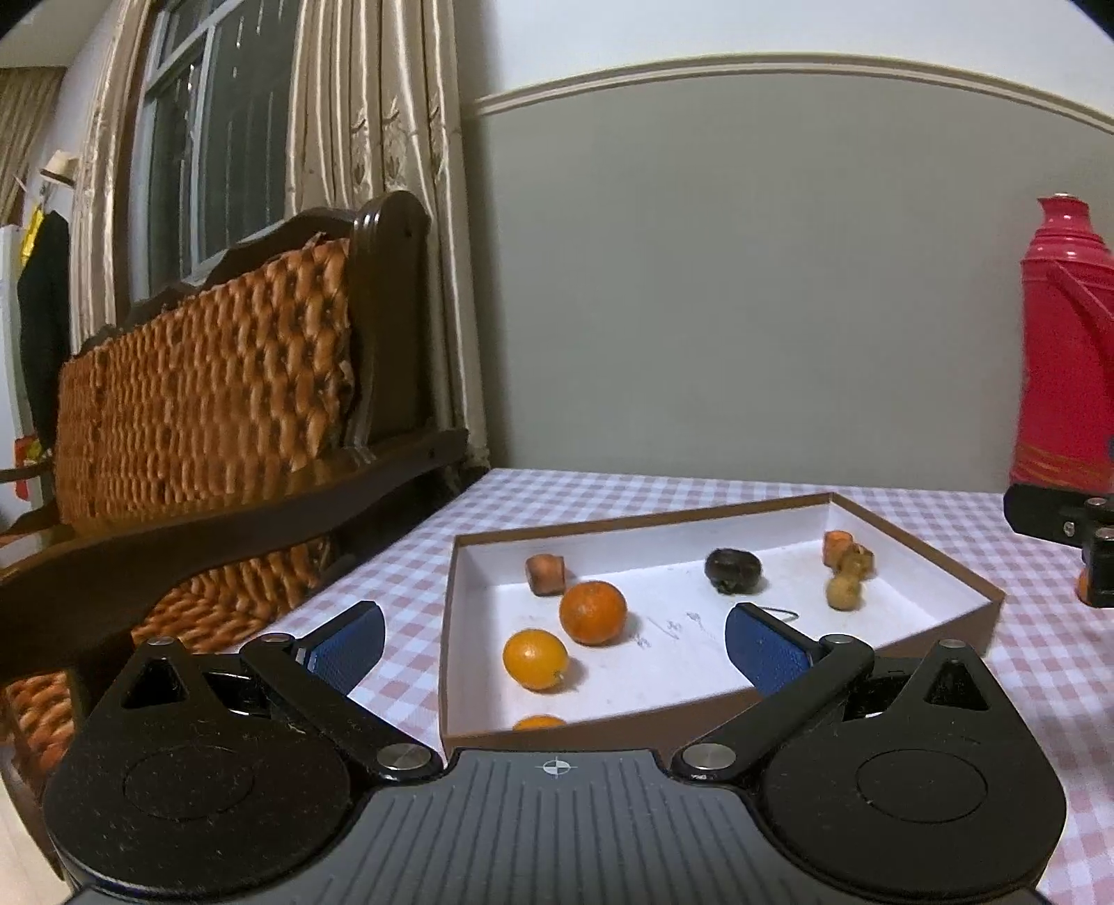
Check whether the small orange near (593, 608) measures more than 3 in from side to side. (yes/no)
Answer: No
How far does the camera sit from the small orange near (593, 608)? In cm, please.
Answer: 30.6 cm
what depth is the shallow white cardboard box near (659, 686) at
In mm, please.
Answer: 271 mm
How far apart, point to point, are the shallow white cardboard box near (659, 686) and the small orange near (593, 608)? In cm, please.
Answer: 6.3 cm
